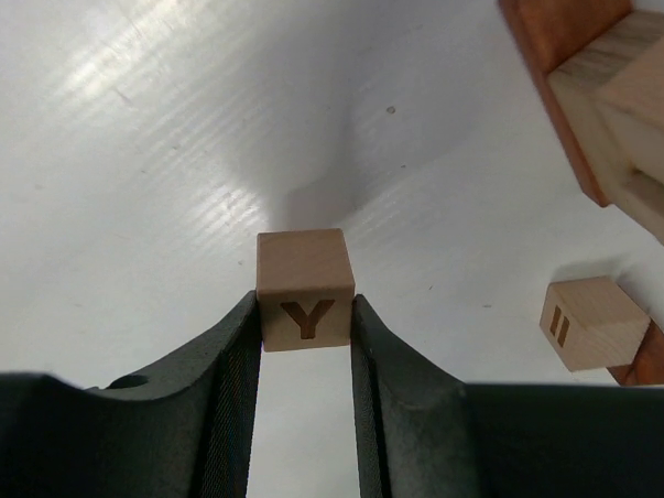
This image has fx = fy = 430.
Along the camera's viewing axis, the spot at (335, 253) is 15 cm out.
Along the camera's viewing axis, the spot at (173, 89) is 14 cm out.
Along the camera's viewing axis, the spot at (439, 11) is 14 cm out.
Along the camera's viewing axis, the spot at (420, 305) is 21 cm out.
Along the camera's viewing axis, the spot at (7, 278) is 18 cm out.
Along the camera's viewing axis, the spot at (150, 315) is 20 cm out.
